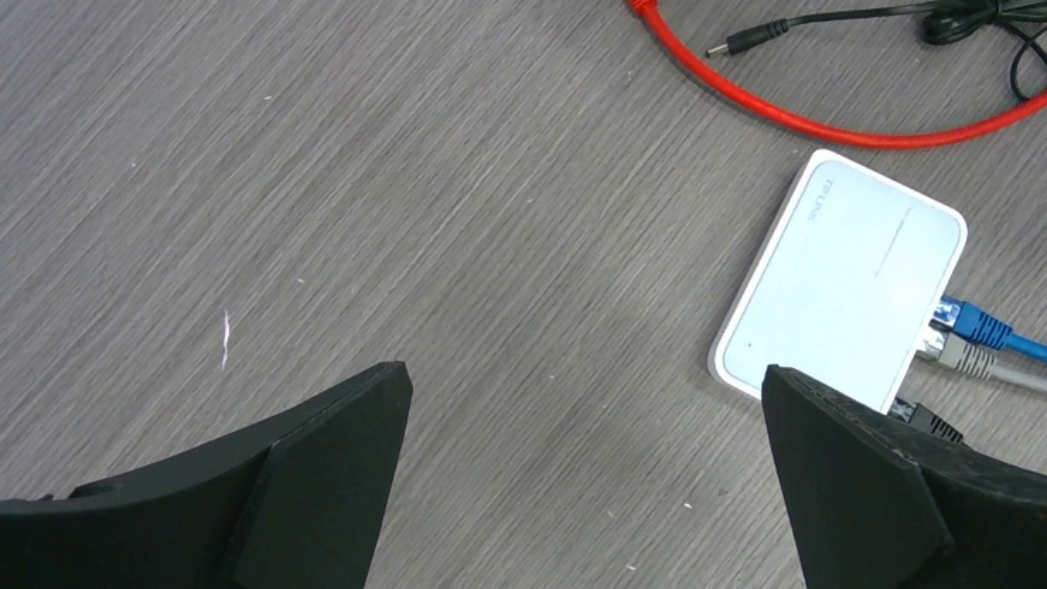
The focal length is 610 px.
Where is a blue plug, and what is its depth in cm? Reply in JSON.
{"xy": [972, 324], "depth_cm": 24.3}
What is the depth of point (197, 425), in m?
0.26
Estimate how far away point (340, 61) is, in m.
0.28
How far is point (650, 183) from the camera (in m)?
0.27
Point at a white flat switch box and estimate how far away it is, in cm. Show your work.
Pixel: (842, 278)
Edges: (756, 256), (923, 337)
Apparent size = √((923 - 756)² + (337 - 256)²) = 186 px
Real size ≈ 7.1 cm
Depth = focal length × real size / apparent size = 610 × 7.1 / 186 = 23.3 cm
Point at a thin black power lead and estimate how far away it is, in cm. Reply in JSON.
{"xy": [959, 21], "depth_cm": 26.2}
